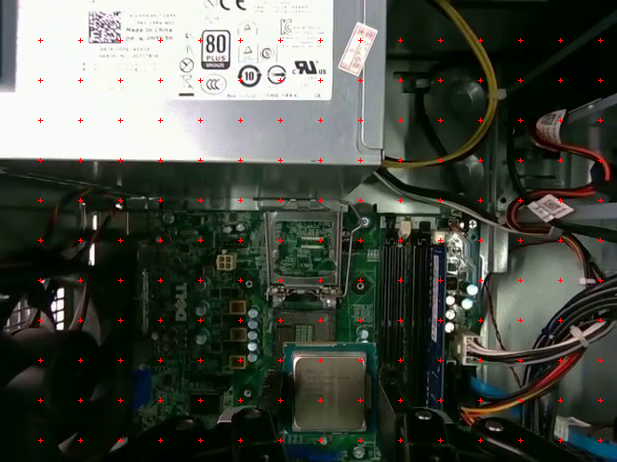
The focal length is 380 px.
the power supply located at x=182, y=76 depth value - 116 millimeters
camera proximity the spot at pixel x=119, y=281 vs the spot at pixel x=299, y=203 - The spot at pixel x=119, y=281
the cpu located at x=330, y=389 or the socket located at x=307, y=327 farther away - The socket
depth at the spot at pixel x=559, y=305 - 271 millimeters
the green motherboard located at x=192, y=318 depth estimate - 259 millimeters
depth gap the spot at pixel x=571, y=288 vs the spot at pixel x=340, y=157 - 154 millimeters
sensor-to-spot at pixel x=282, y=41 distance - 115 millimeters
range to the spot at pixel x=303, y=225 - 258 millimeters
